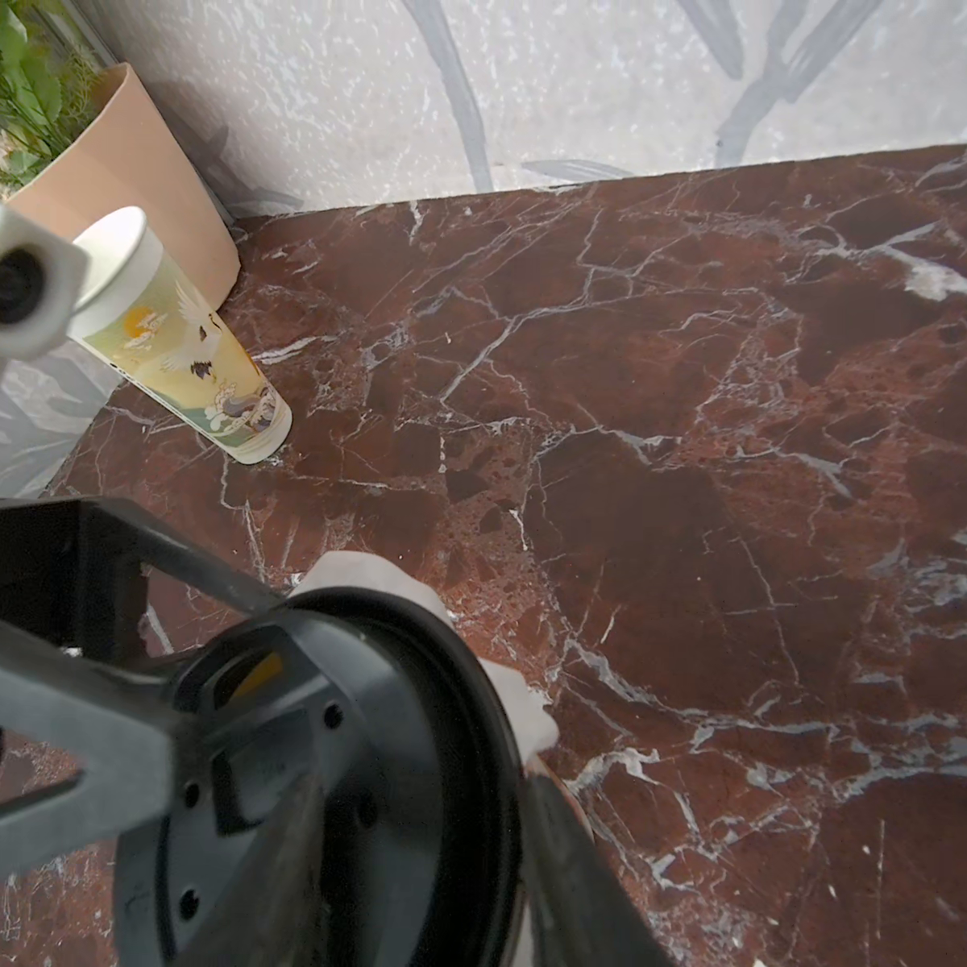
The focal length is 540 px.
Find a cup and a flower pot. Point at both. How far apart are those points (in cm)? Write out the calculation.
Cup: pixel (143, 324), depth ≈ 33.1 cm
Flower pot: pixel (122, 166), depth ≈ 47.0 cm
Difference across the image ≈ 18.8 cm
Depth difference = 47.0 − 33.1 = 13.9 cm
Straight-line distance = √(difference across the image² + depth difference²) = √(18.8² + 13.9²) = 23.4 cm
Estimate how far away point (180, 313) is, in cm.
34.6
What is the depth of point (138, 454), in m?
0.53
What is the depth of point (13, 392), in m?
0.59
